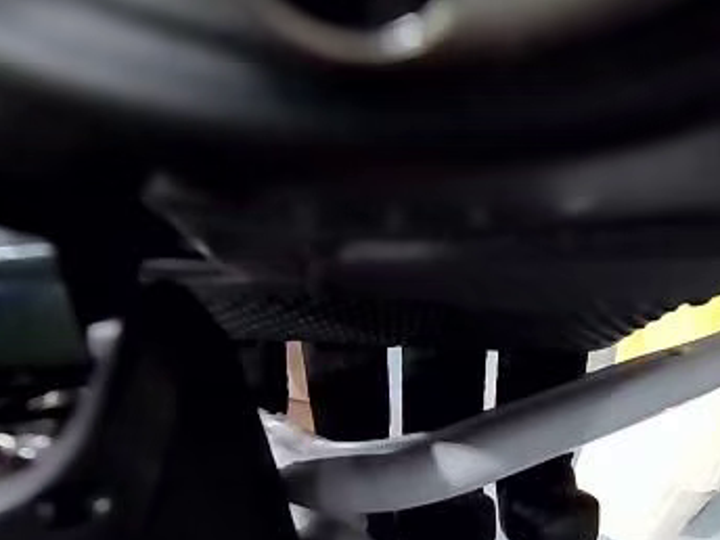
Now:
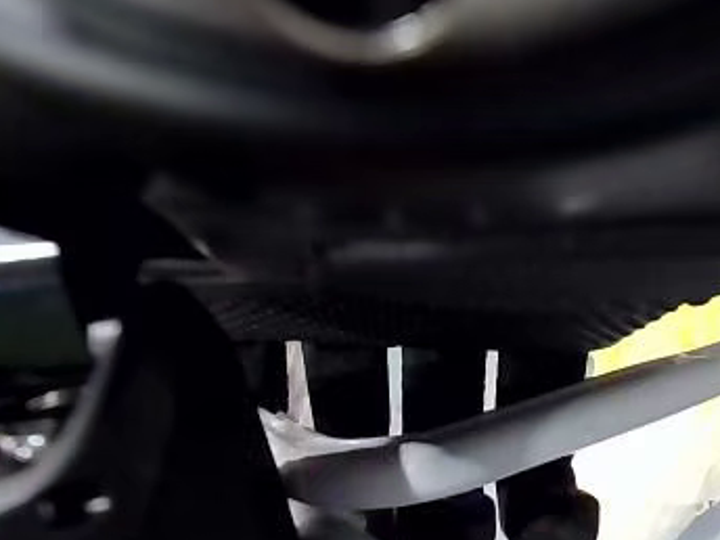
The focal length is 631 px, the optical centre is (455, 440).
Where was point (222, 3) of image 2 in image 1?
on the gripper
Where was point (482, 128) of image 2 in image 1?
on the gripper
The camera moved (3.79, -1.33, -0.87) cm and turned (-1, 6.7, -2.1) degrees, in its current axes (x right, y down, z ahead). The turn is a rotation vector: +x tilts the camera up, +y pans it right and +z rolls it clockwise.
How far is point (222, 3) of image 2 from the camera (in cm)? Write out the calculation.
In image 1: it moves with the camera, so can't triangulate
Estimated depth: about 3.9 cm
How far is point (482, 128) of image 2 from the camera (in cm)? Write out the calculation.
In image 1: it moves with the camera, so can't triangulate
Estimated depth: about 4.6 cm
